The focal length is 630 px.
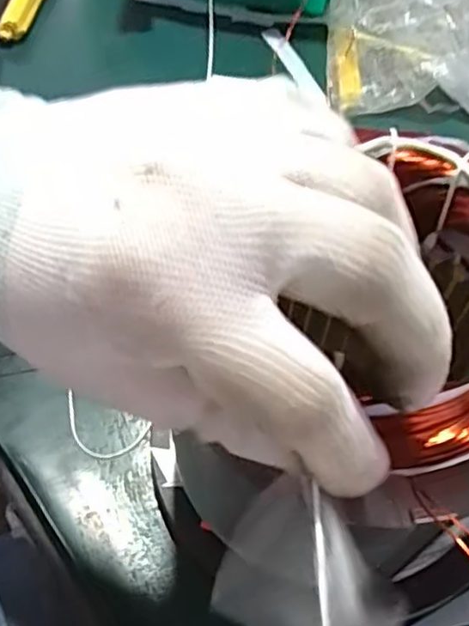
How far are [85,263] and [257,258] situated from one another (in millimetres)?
37

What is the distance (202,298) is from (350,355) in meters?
0.064

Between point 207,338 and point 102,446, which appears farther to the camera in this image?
point 102,446

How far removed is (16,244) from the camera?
0.508 feet

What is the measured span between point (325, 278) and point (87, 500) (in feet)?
0.797

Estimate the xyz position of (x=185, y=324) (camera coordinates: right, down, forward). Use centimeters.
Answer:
(-1.1, 0.4, 13.6)

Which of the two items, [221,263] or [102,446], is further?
[102,446]

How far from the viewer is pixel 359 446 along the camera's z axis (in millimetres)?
153

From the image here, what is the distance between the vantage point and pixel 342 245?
13.7 cm

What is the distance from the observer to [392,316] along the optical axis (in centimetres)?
14.3

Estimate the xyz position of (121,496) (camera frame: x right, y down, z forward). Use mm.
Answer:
(-64, 104, 339)

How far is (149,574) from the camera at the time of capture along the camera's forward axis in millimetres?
313

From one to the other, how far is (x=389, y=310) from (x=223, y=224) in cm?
4.0

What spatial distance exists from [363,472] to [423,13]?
1.425ft

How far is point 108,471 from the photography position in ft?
1.132

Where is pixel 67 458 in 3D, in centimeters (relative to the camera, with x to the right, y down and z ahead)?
(-9.5, 8.4, 34.5)

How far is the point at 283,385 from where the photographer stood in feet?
0.455

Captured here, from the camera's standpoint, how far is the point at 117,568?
0.311 meters

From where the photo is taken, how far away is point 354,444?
15.1cm

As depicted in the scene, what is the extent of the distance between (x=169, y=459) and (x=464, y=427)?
0.635 feet
